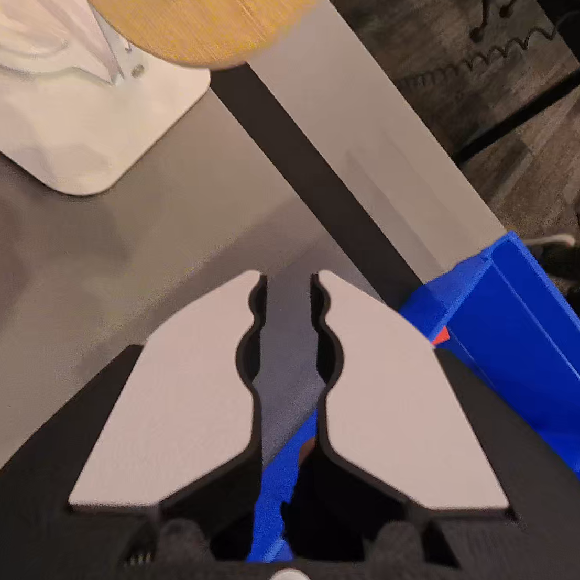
camera depth of pixel column 204, row 244 - 31.3 cm
lens-to-pixel column 450, row 71 distance - 216.2 cm
closest between pixel column 341, row 512 and pixel column 319, row 120 - pixel column 341, row 512
pixel column 524, row 197 compared to pixel column 272, row 69, nearer - pixel column 272, row 69
lens-to-pixel column 281, row 65 distance - 38.8 cm
distance pixel column 341, row 512 to pixel column 450, row 71 - 250.9 cm
